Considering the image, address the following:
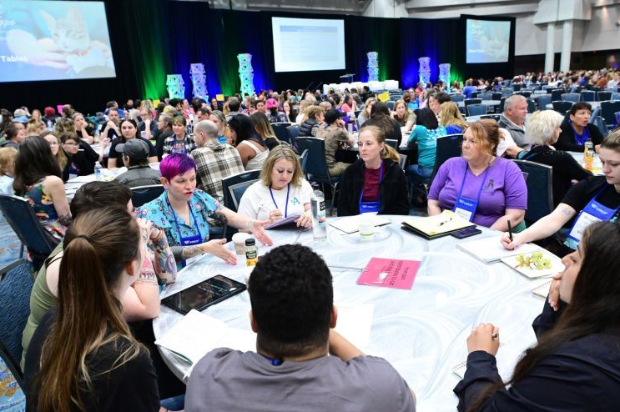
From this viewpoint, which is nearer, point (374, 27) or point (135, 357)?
point (135, 357)

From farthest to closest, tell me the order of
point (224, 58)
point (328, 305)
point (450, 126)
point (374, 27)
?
point (374, 27)
point (224, 58)
point (450, 126)
point (328, 305)

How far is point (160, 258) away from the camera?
196 centimetres

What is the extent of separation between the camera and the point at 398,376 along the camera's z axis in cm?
91

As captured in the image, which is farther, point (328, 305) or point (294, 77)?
point (294, 77)

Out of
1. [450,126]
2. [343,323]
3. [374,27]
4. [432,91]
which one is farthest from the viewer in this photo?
[374,27]

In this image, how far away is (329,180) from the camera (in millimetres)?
5281

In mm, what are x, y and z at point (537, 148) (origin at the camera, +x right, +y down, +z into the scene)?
(1781, -453, 3386)

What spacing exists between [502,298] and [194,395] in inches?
48.9

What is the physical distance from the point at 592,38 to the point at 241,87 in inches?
770

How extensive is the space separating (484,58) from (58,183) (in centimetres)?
2464

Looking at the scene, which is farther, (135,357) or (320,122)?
(320,122)

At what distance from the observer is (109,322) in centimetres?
120

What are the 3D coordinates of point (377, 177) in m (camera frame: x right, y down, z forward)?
(0.50, -0.21, 3.25)

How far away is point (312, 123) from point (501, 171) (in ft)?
12.1

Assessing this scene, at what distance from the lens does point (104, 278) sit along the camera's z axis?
1.25 meters

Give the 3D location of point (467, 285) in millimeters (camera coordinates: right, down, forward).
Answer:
(647, 327, 1785)

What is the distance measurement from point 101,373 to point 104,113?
12.2 metres

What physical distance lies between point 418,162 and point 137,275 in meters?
4.35

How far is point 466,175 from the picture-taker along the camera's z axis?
2.90 m

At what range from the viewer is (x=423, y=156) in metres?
5.11

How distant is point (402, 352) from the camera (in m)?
1.39

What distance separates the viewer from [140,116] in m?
8.99
